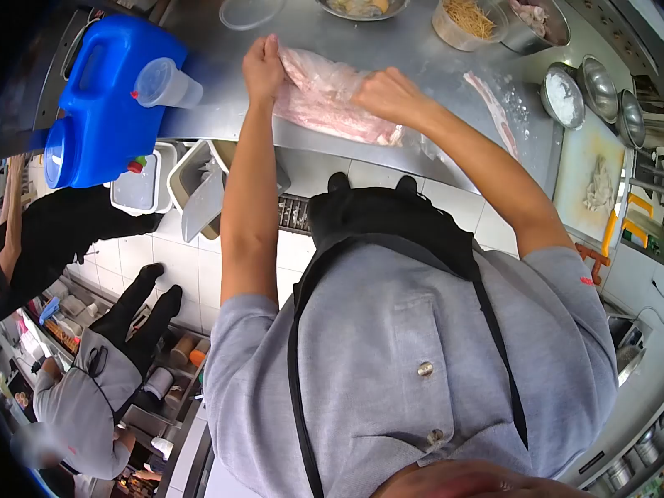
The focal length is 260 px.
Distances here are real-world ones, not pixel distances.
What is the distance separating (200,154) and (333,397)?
0.93m

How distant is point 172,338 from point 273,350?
1.63m

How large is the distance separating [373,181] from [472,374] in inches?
47.15

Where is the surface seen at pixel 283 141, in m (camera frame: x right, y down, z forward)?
(-0.098, -0.209, 0.463)

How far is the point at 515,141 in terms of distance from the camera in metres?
0.40

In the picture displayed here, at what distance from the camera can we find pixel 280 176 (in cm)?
130.3

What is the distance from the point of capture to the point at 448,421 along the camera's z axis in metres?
0.12

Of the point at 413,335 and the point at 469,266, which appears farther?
the point at 469,266

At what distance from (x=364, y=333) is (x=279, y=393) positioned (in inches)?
3.46

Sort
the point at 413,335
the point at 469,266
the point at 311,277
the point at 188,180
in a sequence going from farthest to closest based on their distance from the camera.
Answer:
the point at 188,180 > the point at 311,277 > the point at 469,266 > the point at 413,335

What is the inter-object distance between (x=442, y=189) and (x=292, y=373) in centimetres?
130.9

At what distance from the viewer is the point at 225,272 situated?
30.2 cm

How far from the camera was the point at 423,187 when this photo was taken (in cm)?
126.6

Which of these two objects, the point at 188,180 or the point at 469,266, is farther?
the point at 188,180

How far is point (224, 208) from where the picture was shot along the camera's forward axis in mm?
323

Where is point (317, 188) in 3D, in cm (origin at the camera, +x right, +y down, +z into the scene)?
(-7.8, -31.4, 129.9)

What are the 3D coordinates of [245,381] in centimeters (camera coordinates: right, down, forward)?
(-7.5, 10.8, 18.3)

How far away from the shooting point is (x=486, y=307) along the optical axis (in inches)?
7.02

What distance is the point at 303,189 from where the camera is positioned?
1.30m

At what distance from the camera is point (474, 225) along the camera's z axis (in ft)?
4.30

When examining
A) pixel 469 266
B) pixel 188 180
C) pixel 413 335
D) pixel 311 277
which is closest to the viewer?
pixel 413 335

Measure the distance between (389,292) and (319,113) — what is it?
12.75 inches
